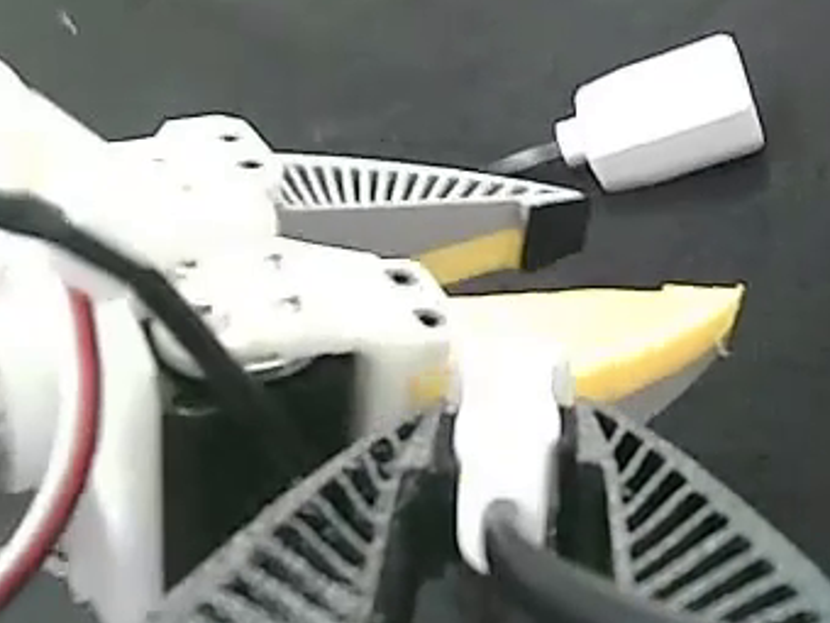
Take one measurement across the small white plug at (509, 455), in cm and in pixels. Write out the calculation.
Actual size ≈ 1.1 cm
Opposite edges: (454, 453), (556, 457)
Size in the image = √((556 - 454)² + (457 - 453)²) = 102 px
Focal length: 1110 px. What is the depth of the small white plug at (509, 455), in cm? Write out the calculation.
Depth = focal length × actual size / size in the image = 1110 × 1.1 / 102 = 12.0 cm
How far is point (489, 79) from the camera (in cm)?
34.5
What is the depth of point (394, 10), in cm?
38.1
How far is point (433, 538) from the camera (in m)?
0.116
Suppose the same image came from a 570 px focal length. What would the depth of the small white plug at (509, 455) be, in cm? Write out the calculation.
Depth = focal length × actual size / size in the image = 570 × 1.1 / 102 = 6.1 cm
